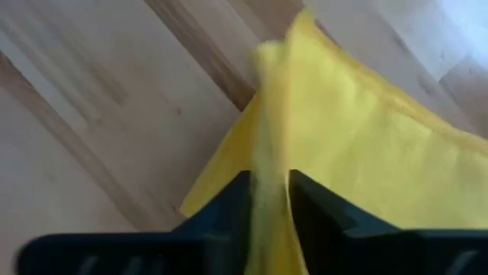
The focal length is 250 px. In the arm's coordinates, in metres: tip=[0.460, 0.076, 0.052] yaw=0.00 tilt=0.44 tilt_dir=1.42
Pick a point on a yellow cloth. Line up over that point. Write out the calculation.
Yellow cloth: at (367, 142)
Going straight down, the gripper lands at: (257, 172)
Error right in the image ≈ 0.072 m
Error up in the image ≈ 0.021 m
Image right, in the arm's axes = (cos(yaw), sin(yaw)) = (cos(0.00), sin(0.00)) = (1.000, 0.000)
Image up, in the arm's axes = (-sin(yaw), cos(yaw)) = (0.000, 1.000)
Move = error right · image right + error up · image up = 0.072 · (1.000, 0.000) + 0.021 · (0.000, 1.000) = (0.072, 0.021) m
Target = tip + move = (0.460, 0.076) + (0.072, 0.021) = (0.532, 0.097) m
Length of the move = √(0.072² + 0.021²) = 0.075 m
Lined up before the move (within 0.02 m)? 0.075 ≥ 0.02, so no
